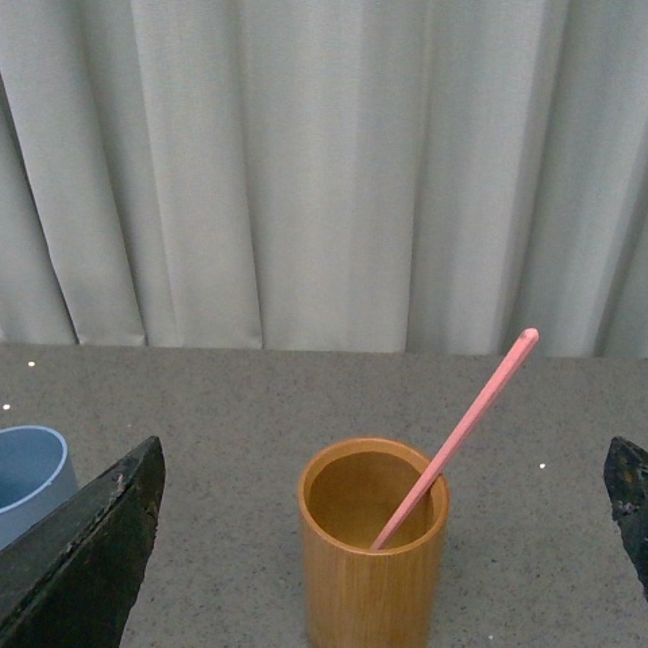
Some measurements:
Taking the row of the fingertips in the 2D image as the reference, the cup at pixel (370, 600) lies below it.
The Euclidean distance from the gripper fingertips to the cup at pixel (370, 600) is 0.212 meters.
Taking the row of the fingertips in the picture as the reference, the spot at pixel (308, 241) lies above it.
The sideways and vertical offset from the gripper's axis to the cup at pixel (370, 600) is 0.012 meters to the right and 0.189 meters down.
